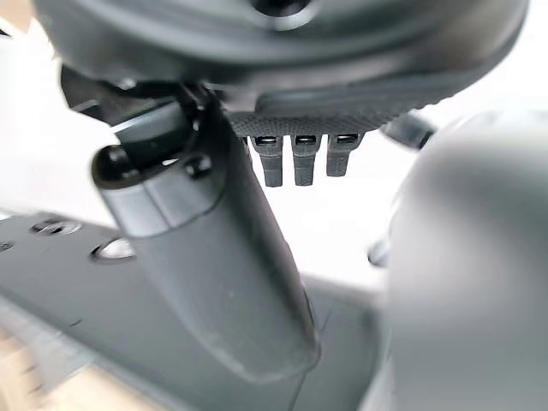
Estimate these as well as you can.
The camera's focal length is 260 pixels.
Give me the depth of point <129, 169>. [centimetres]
~5.7 centimetres
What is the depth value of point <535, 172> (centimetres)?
~8.8 centimetres
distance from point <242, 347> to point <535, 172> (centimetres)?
~11.2 centimetres
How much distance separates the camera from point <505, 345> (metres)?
~0.097 metres
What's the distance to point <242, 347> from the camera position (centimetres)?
~7.3 centimetres
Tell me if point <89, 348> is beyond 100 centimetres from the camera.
No
